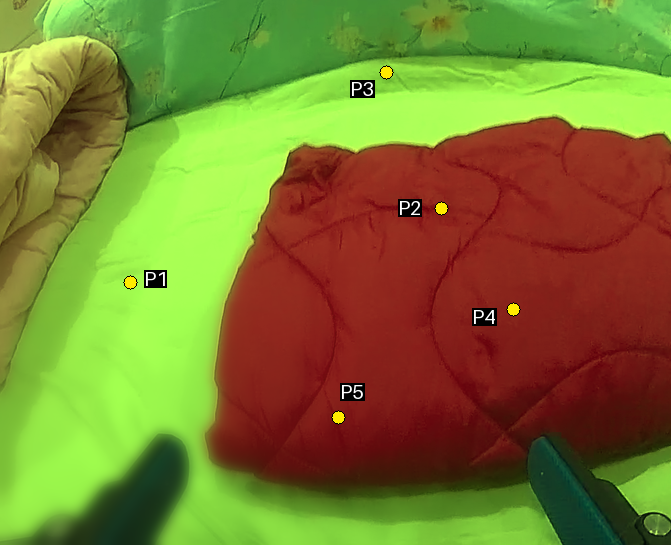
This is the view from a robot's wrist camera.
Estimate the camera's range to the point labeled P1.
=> approx. 45.8 cm
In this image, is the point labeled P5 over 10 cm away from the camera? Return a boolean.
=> true
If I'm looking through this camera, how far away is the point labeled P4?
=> approx. 22.5 cm
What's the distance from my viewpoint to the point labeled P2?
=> approx. 30.0 cm
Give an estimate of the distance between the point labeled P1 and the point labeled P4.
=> approx. 42.0 cm
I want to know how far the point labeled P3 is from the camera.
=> approx. 62.1 cm
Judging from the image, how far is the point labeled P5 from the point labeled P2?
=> approx. 16.9 cm
